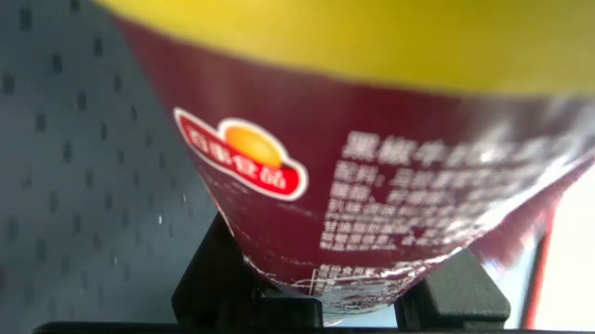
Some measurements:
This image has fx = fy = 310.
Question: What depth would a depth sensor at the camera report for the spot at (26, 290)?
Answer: 0.204 meters.

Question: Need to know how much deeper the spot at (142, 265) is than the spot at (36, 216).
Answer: 0.076 meters.

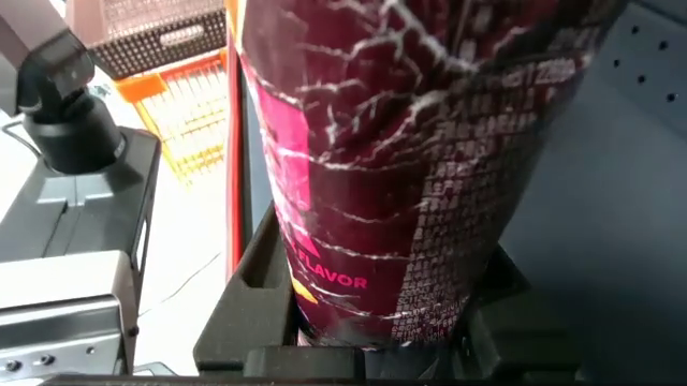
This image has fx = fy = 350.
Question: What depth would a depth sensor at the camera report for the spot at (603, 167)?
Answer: 0.222 meters.

